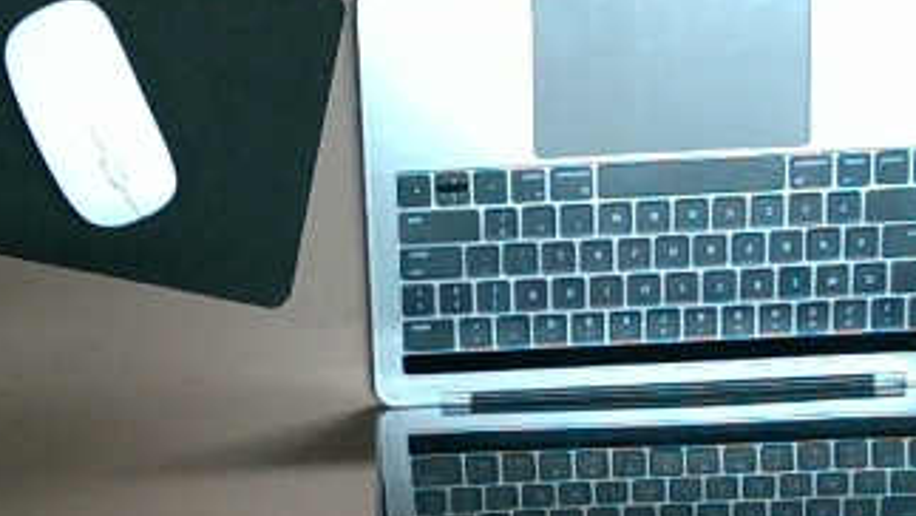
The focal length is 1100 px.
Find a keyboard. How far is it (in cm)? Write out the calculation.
Pixel: (761, 253)
Opposite edges: (671, 163), (680, 359)
Size in pixels = √((680 - 671)² + (359 - 163)²) = 196 px
True size ≈ 9.9 cm
Depth = focal length × true size / size in pixels = 1100 × 9.9 / 196 = 55.6 cm
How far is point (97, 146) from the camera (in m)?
0.525
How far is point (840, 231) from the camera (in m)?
0.541
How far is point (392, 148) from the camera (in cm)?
54.0
